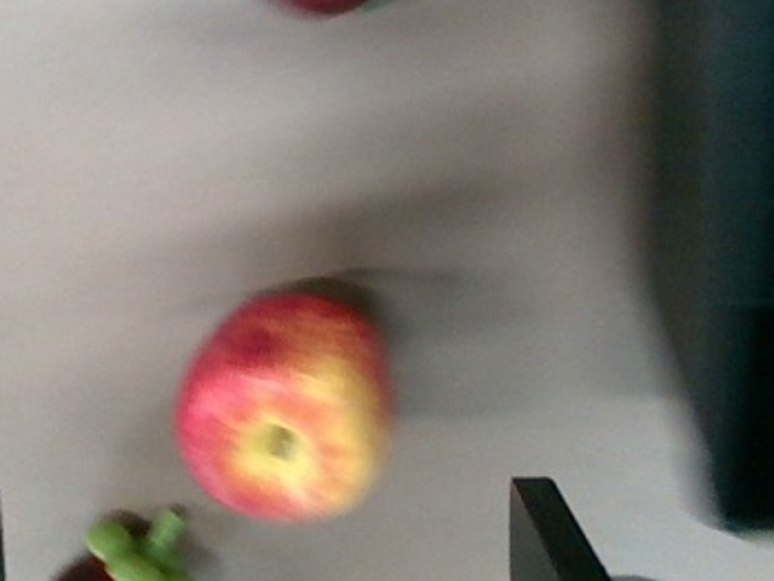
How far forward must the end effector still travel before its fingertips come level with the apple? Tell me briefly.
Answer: Something like 4.0 inches.
